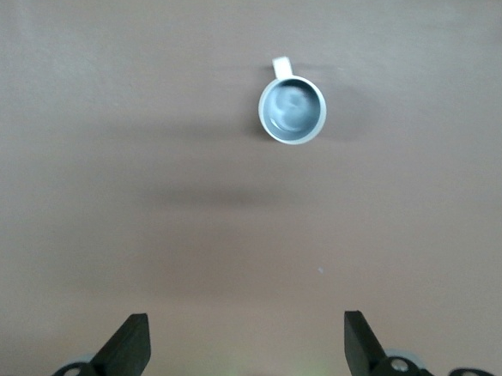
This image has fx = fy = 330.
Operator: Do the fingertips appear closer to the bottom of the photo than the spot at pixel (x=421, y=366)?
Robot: No.
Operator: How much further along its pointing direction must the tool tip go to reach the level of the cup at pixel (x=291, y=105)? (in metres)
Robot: 0.352 metres.
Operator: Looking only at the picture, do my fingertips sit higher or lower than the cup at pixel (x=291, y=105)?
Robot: Lower.
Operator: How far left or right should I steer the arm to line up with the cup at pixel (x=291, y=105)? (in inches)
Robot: Right by 1.8 inches.
